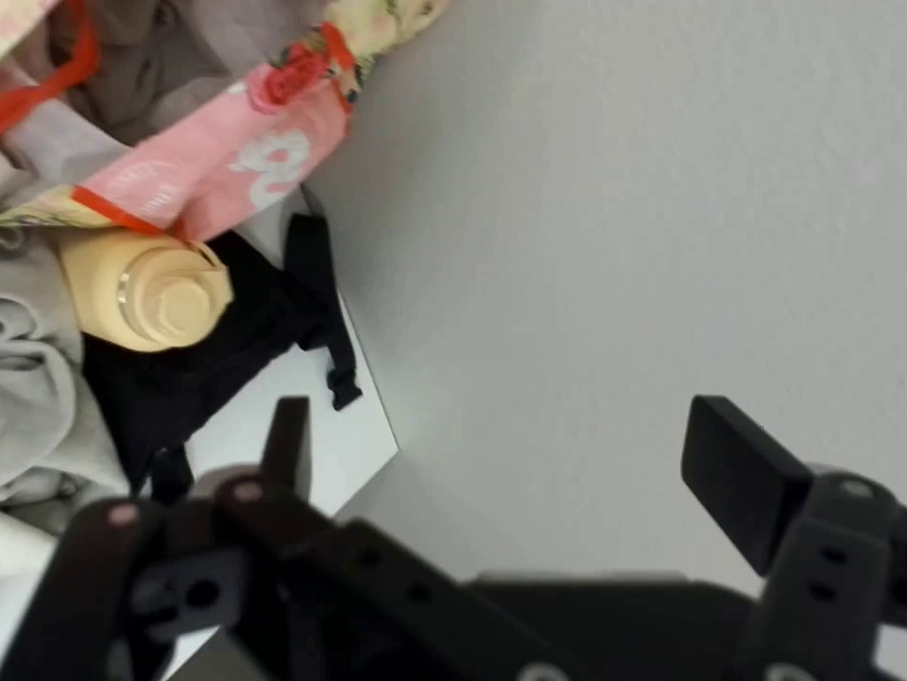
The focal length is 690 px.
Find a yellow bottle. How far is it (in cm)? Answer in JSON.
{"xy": [145, 294], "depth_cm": 46.8}
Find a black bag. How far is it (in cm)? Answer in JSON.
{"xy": [182, 379], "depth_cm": 64.5}
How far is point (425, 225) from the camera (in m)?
0.720
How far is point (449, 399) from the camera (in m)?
0.848
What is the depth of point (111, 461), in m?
0.553
